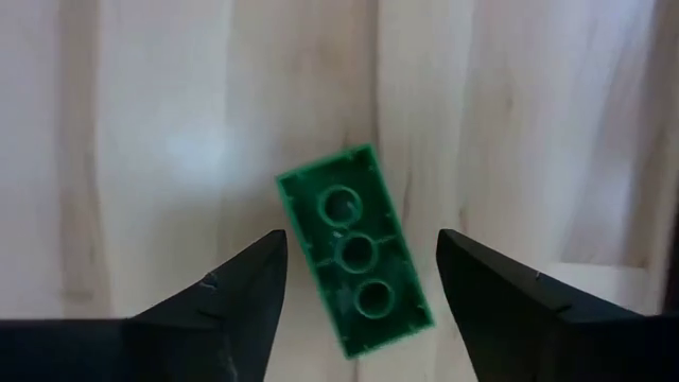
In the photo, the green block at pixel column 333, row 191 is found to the left of the gripper.
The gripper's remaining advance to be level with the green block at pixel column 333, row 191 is 0.7cm.
